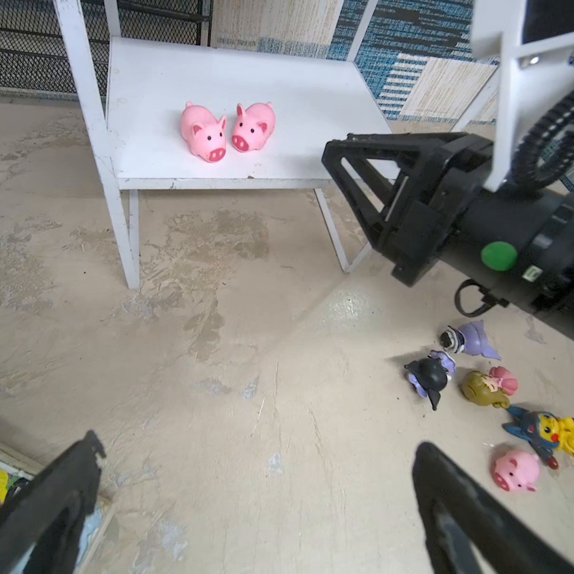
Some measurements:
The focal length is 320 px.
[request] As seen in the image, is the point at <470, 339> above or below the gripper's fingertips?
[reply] above
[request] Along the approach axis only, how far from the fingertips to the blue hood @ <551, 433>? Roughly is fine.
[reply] roughly 7 in
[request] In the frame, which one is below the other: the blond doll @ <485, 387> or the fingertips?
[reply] the fingertips
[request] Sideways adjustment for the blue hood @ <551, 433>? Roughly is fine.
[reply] right 13 in
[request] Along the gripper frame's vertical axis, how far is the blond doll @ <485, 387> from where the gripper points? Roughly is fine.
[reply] down 7 in
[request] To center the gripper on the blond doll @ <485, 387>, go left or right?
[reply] right
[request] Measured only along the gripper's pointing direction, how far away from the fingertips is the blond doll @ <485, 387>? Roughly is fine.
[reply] roughly 8 in
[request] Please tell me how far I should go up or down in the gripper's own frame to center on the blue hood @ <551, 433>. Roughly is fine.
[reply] down 8 in
